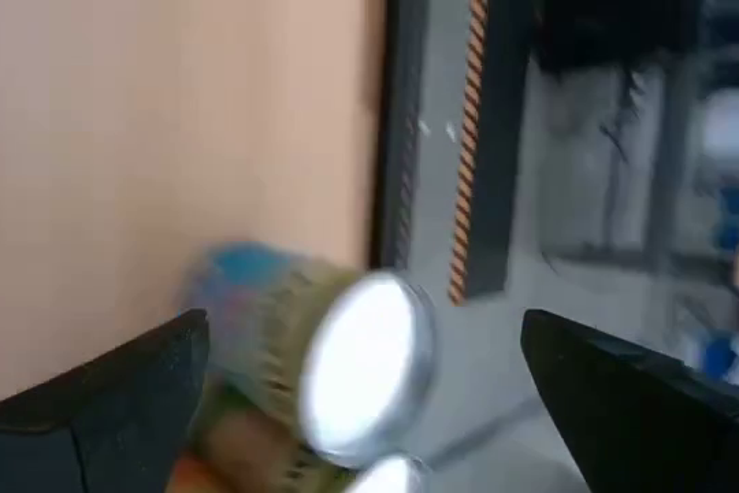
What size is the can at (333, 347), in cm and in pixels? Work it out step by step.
Real size: about 11.1 cm
Edges: (206, 262), (420, 405)
Size in the image = sqrt((420 - 206)^2 + (405 - 262)^2) = 257 px
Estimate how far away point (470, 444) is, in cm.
207.5
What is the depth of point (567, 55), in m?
1.973
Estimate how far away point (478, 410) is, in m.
2.065
